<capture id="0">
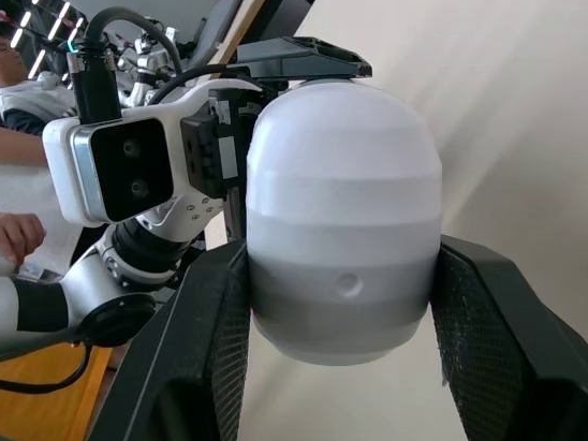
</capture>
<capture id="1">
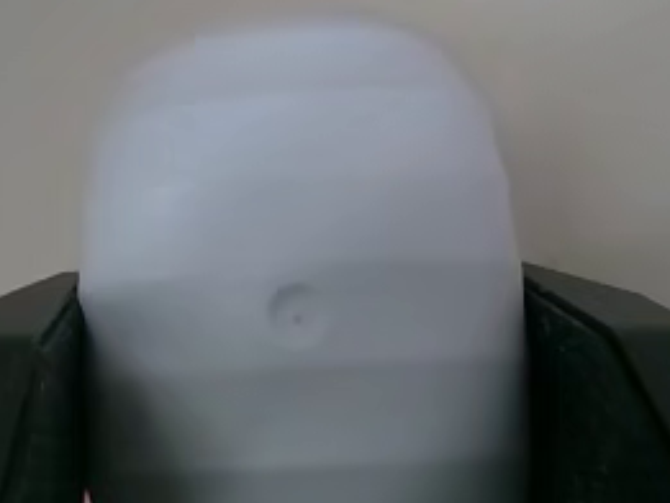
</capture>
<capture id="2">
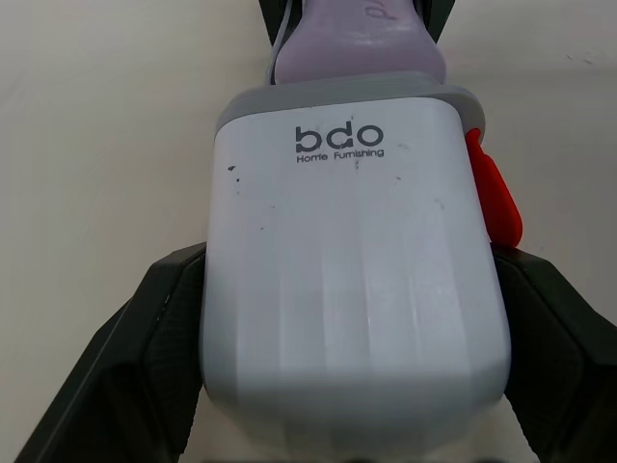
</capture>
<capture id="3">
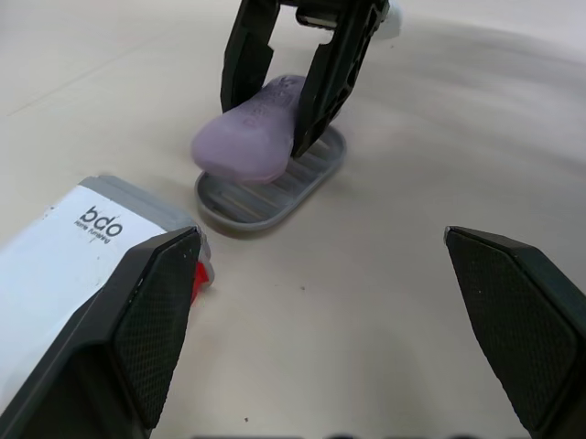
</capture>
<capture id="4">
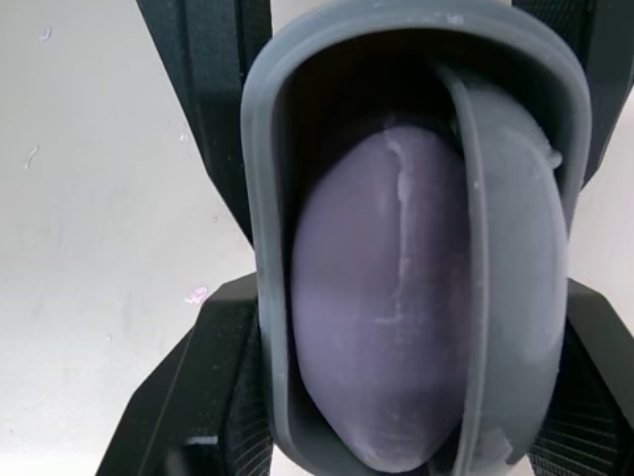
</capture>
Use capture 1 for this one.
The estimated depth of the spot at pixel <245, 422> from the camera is 3.2 inches.
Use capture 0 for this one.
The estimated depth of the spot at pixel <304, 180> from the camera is 3.2 inches.
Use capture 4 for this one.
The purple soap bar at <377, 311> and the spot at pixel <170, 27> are 1.7 inches apart.
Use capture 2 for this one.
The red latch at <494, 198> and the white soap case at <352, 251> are 1.7 inches apart.
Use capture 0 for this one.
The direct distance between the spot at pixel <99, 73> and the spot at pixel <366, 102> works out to 5.6 inches.
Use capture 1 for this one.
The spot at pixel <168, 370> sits 3.2 inches from the camera.
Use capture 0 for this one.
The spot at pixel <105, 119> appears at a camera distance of 7.2 inches.
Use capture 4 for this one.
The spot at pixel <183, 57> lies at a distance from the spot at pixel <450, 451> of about 2.3 inches.
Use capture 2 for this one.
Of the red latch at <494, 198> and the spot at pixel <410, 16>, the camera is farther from the spot at pixel <410, 16>.
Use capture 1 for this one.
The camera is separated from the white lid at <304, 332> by 3.2 inches.
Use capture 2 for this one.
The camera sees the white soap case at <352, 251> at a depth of 2.9 inches.
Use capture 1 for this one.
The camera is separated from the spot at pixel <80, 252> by 3.4 inches.
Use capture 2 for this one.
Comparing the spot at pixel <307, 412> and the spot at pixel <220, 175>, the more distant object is the spot at pixel <220, 175>.
